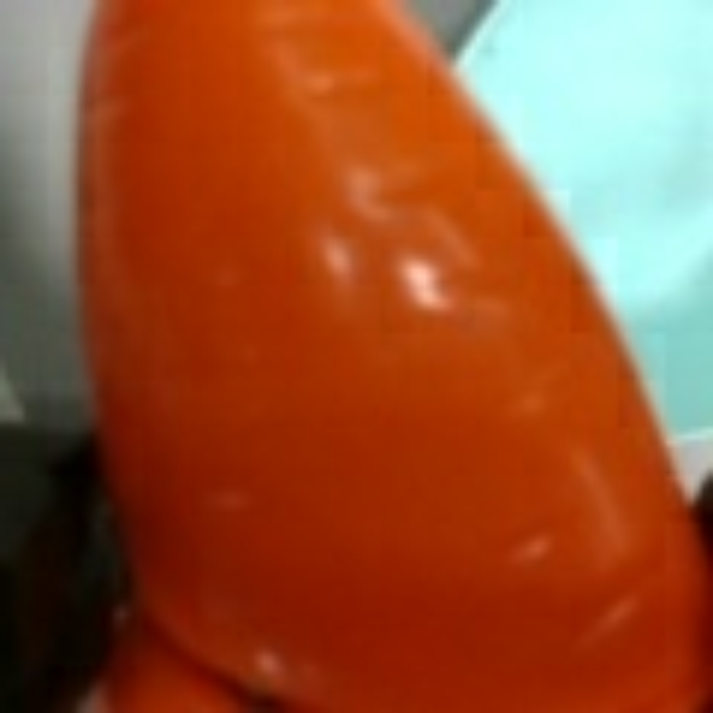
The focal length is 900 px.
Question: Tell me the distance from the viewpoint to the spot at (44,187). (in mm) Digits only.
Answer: 224

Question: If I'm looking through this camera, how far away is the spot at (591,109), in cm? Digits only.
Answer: 23.8

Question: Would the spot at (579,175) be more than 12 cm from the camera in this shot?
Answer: Yes

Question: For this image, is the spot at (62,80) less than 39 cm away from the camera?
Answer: Yes

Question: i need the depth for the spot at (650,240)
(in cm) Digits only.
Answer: 26.1

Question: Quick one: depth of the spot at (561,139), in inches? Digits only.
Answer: 9.5

